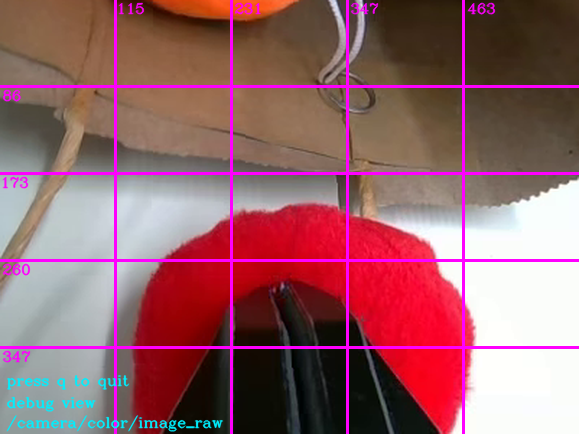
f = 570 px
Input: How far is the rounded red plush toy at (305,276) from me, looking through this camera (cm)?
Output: 10.3 centimeters.
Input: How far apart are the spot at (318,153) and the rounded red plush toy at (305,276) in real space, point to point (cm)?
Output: 6.3 centimeters.
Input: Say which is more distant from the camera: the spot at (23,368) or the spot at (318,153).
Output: The spot at (318,153).
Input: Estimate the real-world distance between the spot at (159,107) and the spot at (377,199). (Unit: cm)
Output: 6.5 centimeters.
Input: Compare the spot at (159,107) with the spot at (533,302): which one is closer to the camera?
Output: The spot at (159,107).
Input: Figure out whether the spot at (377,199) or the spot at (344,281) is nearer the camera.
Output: The spot at (344,281).
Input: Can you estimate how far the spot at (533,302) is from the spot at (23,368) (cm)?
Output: 14.8 centimeters.
